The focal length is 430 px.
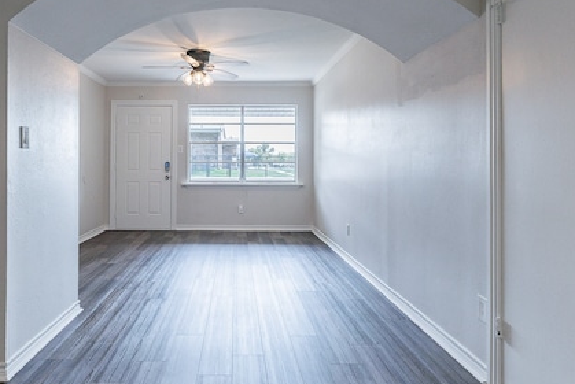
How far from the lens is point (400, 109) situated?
3363 millimetres

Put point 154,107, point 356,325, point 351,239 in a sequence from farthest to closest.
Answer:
point 154,107
point 351,239
point 356,325

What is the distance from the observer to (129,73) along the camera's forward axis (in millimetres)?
5861

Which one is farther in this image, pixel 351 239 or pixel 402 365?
pixel 351 239

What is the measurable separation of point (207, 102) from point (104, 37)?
3978 mm

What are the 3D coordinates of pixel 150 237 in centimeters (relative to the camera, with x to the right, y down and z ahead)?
(-202, 67, 609)

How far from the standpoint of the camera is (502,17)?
2081 mm

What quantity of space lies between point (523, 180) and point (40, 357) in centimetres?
261

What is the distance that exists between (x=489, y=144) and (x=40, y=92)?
8.11 feet

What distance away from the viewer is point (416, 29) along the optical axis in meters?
2.70

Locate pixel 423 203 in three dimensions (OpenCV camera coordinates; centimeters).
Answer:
(88, 7, 296)

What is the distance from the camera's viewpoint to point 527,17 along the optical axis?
192 centimetres

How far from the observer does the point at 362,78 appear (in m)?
4.27

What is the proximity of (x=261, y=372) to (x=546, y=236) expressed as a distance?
1.44m

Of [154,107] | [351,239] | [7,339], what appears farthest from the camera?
[154,107]

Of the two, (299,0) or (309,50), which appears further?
(309,50)

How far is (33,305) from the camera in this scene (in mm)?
2333

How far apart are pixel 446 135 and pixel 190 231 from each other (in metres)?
4.89

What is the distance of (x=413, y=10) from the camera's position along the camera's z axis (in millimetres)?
2517

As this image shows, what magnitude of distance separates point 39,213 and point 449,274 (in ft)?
7.98

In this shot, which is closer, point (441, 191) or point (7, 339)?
point (7, 339)

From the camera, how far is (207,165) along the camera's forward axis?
687 centimetres

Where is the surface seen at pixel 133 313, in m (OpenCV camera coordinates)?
(-1.11, 0.87, 3.01)
